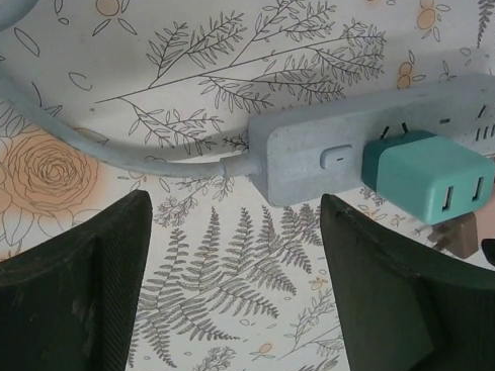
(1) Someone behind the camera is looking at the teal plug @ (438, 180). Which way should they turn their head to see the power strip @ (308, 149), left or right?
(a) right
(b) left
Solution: b
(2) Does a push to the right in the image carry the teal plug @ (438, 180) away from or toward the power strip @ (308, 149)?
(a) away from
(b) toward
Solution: a
